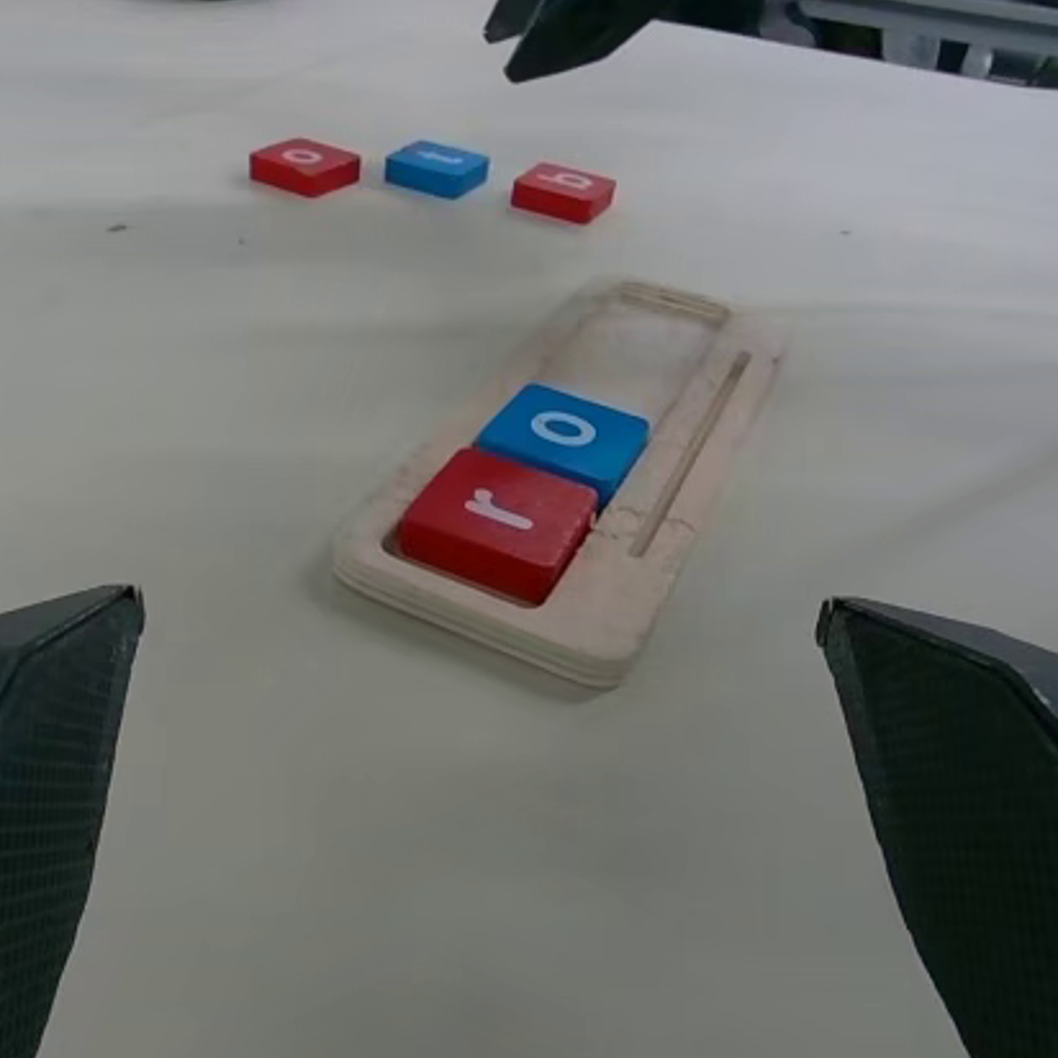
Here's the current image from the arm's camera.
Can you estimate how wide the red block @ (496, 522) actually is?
I'd put it at 3 centimeters.
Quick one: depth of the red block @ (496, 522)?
It's 21 centimeters away.
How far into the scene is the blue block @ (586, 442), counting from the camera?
About 24 centimeters from the camera.
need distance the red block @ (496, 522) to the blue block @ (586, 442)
Approximately 4 centimeters.
